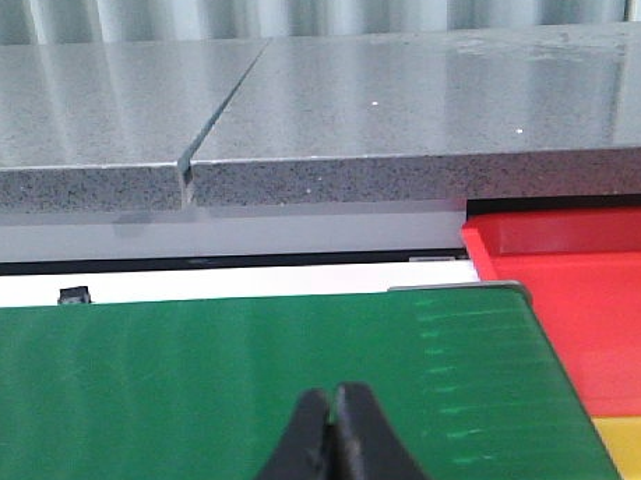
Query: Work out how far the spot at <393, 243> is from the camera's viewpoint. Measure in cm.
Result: 57.0cm
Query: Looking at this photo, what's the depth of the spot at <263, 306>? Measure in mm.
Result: 376mm
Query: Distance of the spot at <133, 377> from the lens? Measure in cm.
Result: 32.5cm
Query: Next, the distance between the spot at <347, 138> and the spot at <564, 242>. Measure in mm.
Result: 195mm
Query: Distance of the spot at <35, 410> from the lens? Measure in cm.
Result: 30.6cm
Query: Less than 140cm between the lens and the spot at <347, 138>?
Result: yes
